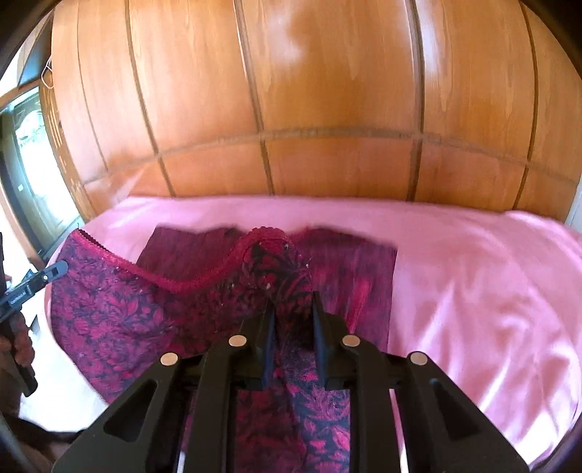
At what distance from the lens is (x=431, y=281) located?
0.894 ft

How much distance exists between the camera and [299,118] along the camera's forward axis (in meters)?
0.455

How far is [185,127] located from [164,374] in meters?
0.643

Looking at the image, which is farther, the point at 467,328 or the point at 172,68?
the point at 172,68

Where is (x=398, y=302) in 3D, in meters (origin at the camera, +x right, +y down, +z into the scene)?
(0.142, 0.074, 0.255)

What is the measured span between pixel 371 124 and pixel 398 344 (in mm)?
445

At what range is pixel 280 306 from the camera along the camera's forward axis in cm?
10.6

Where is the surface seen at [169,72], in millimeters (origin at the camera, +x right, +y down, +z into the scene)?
(-308, -453, 394)

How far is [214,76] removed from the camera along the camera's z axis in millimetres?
404

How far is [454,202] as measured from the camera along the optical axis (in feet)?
1.557

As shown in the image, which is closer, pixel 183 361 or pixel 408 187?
pixel 183 361

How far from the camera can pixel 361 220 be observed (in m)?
0.422

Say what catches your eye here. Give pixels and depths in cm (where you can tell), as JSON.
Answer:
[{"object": "bedsheet", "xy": [473, 291], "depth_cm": 23.7}, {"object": "garment", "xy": [120, 317]}]

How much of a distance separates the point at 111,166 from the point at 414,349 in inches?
41.46

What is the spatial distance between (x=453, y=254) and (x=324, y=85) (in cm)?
41.9

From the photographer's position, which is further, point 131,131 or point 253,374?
point 131,131

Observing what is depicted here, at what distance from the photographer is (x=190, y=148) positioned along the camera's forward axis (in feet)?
1.848

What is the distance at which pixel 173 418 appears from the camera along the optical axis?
47mm
